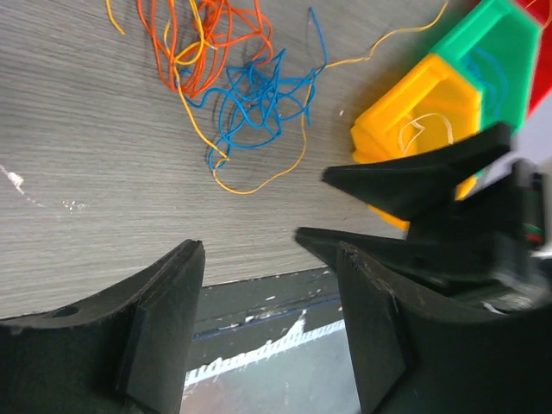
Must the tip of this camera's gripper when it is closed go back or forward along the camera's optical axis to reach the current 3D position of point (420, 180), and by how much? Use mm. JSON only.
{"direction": "forward", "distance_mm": 79}

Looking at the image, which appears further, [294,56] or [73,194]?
[294,56]

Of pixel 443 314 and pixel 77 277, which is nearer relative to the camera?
pixel 443 314

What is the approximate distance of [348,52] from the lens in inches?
12.57

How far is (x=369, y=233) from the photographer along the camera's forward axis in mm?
484

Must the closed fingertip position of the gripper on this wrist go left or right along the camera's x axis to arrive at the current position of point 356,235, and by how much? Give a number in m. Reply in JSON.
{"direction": "right", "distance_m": 0.051}

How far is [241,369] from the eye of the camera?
41.8cm

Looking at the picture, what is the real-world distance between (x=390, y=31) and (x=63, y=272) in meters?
0.365

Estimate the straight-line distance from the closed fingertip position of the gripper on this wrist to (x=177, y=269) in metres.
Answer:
0.049

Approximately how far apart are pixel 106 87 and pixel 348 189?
0.178 meters

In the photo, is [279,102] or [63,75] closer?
[63,75]

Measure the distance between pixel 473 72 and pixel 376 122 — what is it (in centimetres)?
23.5

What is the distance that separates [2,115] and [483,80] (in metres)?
0.521

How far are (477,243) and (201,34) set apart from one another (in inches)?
7.96

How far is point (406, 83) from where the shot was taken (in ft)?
1.114

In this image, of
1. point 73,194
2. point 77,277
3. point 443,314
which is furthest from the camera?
point 77,277

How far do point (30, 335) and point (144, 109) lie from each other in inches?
8.21

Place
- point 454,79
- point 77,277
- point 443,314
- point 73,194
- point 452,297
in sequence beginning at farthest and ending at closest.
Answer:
1. point 454,79
2. point 77,277
3. point 73,194
4. point 452,297
5. point 443,314

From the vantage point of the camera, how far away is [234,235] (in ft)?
1.064

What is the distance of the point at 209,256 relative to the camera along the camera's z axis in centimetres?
31.5

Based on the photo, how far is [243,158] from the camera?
29.4 cm

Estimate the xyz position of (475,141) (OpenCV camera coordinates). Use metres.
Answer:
(0.122, -0.042, 0.206)

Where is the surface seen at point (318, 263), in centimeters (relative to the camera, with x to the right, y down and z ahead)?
(5.3, 7.0, 43.4)

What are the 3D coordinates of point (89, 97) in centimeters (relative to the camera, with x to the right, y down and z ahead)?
(-11.4, -6.7, 20.4)

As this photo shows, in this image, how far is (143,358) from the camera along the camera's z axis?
0.082m

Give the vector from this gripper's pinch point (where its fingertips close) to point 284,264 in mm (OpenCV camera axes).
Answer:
(12, 46, 241)

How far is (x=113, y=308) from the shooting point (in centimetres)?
7.7
